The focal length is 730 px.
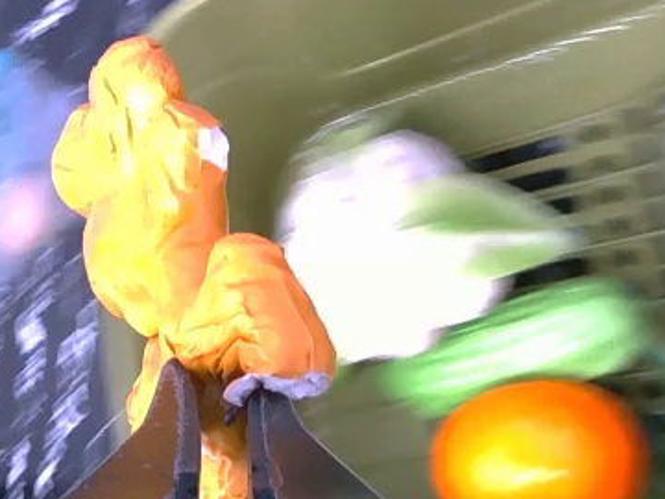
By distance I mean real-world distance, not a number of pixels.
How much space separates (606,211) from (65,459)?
0.422 meters

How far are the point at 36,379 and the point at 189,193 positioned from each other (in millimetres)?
480

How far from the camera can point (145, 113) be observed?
145 mm

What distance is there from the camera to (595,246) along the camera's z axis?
370 millimetres

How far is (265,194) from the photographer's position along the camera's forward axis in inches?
15.75

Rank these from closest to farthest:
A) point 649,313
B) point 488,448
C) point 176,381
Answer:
1. point 176,381
2. point 488,448
3. point 649,313

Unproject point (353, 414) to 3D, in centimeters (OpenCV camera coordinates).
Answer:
(1.2, 9.6, 42.0)

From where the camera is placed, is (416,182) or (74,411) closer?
(416,182)

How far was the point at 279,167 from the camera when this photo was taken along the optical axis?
39.5 centimetres

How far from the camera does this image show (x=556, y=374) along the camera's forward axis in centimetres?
33.1

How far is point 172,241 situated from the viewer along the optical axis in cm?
14.4

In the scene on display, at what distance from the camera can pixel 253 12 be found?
12.08 inches

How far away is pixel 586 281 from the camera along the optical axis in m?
0.339

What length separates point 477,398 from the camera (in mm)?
336

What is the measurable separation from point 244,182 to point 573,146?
0.550ft

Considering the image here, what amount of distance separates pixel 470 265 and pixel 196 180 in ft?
0.665

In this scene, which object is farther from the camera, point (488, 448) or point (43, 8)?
point (43, 8)

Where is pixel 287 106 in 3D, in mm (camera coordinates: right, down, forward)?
(-24, -72, 371)

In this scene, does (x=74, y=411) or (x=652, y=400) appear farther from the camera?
(x=74, y=411)

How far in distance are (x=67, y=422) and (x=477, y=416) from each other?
0.350m

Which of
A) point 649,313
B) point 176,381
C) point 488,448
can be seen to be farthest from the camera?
point 649,313

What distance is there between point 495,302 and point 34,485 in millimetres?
412

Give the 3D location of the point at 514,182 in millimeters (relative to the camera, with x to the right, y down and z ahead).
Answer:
(93, -35, 394)
